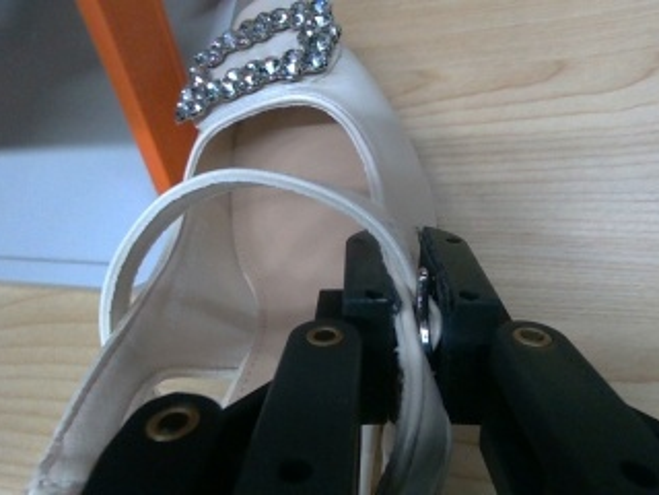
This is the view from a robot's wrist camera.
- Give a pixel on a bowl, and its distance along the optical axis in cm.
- The camera can't see the bowl from here.
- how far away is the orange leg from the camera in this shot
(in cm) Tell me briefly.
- It's roughly 15.2 centimetres from the lens.
